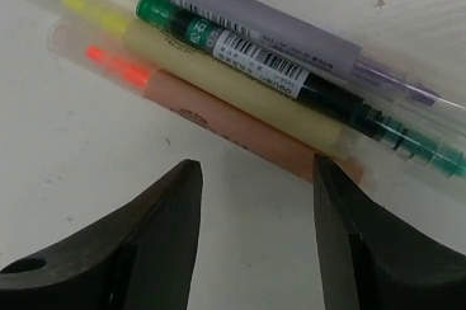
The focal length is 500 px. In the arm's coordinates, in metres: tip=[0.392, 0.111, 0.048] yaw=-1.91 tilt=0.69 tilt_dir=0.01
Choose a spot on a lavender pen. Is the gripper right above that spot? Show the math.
Lavender pen: pixel (414, 88)
Going straight down, the gripper lands at: (269, 154)
Offset right in the picture ≈ 0.044 m
Offset up in the picture ≈ 0.023 m
Picture right, in the arm's axes = (cos(yaw), sin(yaw)) = (cos(-1.91), sin(-1.91)) = (-0.333, -0.943)
Picture up, in the arm's axes = (-sin(yaw), cos(yaw)) = (0.943, -0.333)
Move = offset right * picture right + offset up * picture up = 0.044 * (-0.333, -0.943) + 0.023 * (0.943, -0.333) = (0.007, -0.049) m
Goal = tip + move = (0.392, 0.111) + (0.007, -0.049) = (0.399, 0.062) m
Length of the move = sqrt(0.007^2 + (-0.049)^2) = 0.049 m
Lined up (within 0.02 m)? 0.049 >= 0.02, so no
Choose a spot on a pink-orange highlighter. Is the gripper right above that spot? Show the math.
Pink-orange highlighter: pixel (75, 42)
Going straight down, the gripper lands at: (269, 154)
Offset right in the picture ≈ -0.072 m
Offset up in the picture ≈ 0.034 m
Picture right, in the arm's axes = (cos(yaw), sin(yaw)) = (cos(-1.91), sin(-1.91)) = (-0.333, -0.943)
Picture up, in the arm's axes = (-sin(yaw), cos(yaw)) = (0.943, -0.333)
Move = offset right * picture right + offset up * picture up = -0.072 * (-0.333, -0.943) + 0.034 * (0.943, -0.333) = (0.056, 0.057) m
Goal = tip + move = (0.392, 0.111) + (0.056, 0.057) = (0.448, 0.168) m
Length of the move = sqrt(0.056^2 + 0.057^2) = 0.080 m
Lined up (within 0.02 m)? 0.080 >= 0.02, so no
